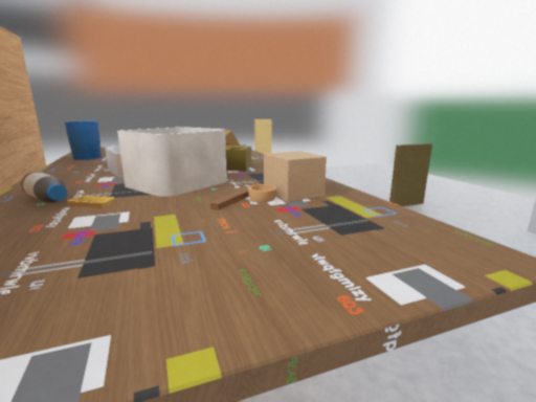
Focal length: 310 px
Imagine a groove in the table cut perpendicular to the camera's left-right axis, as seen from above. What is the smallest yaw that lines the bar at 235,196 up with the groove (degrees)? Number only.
28
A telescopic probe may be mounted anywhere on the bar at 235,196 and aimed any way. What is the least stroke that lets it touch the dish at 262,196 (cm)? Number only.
0.7
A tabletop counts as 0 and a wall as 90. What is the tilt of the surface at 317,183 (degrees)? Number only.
90
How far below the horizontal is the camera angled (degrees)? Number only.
17
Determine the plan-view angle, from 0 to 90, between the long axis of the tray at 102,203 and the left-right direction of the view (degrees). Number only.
12
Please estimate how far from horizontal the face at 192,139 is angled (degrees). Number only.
90
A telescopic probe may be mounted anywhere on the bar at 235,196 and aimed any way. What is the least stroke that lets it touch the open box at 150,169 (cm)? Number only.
10.4
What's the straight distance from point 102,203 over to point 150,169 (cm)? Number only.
12.2
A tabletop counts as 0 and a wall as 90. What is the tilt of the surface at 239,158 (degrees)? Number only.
90
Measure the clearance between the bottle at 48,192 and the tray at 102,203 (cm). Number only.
0.9
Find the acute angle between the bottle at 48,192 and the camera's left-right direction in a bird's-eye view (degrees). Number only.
38
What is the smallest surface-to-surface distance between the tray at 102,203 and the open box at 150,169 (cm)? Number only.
7.8
